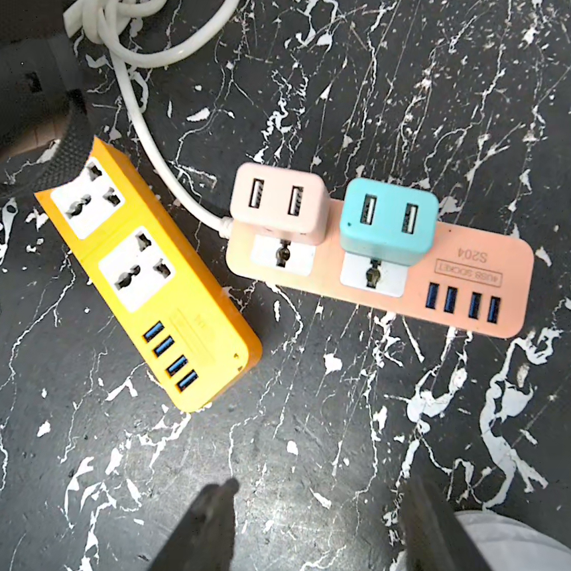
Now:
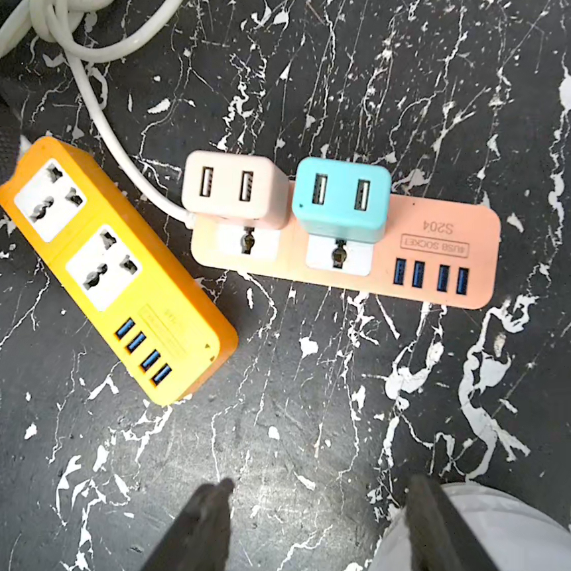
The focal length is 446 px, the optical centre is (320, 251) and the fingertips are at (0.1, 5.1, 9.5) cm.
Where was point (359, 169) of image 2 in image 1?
[408, 193]
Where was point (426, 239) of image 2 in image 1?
[460, 266]
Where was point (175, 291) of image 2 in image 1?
[207, 298]
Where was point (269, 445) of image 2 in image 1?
[287, 460]
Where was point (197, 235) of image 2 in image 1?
[233, 244]
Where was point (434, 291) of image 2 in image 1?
[465, 317]
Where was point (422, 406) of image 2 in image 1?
[442, 431]
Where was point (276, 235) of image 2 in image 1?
[312, 250]
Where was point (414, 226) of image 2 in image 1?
[449, 252]
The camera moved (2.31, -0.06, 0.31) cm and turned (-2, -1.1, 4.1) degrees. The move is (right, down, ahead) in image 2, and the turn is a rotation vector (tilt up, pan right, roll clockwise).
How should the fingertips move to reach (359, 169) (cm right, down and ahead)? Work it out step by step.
Match in image 1: (408, 193)
Lens distortion: small
Without the rotation = (408, 193) rotated by (2, 1.1, -4.1) degrees = (412, 170)
Parallax in x = 412 - 359 = 53 px
Pixels from centre = 412 - 320 = 92 px
Depth = (focal length · move right - pixels from centre · move ahead) / parallax = (446 · 2.31 - 92 · 0.31) / 53 = (1030.26 - 28.52) / 53 = 1001.74 / 53 = 18.9 cm
Right of the camera ≈ 1.7 cm
Down from the camera ≈ -3.2 cm
Offset = (right, down, depth) - fingertips = (1.7, -3.2, 18.9) - (0.1, 5.1, 9.5) = (1.6, -8.3, 9.4) cm
Between the fingers? no
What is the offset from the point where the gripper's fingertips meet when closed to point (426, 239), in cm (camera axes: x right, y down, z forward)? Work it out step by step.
Match in image 1: (460, 266)
Lens distortion: small
Without the rotation = (460, 266) rotated by (2, 1.1, -4.1) degrees = (470, 240)
Parallax in x = 470 - 426 = 44 px
Pixels from centre = 470 - 320 = 150 px
Depth = (focal length · move right - pixels from centre · move ahead) / parallax = (446 · 2.31 - 150 · 0.31) / 44 = (1030.26 - 46.5) / 44 = 983.76 / 44 = 22.4 cm
Right of the camera = (x - centre x) · depth / focal length = (426 - 320) · 22.4 / 446 = 5.3 cm
Down from the camera = (y - centre y) · depth / focal length = (239 - 251) · 22.4 / 446 = -0.6 cm
Offset = (right, down, depth) - fingertips = (5.3, -0.6, 22.4) - (0.1, 5.1, 9.5) = (5.2, -5.7, 12.9) cm
Between the fingers? no
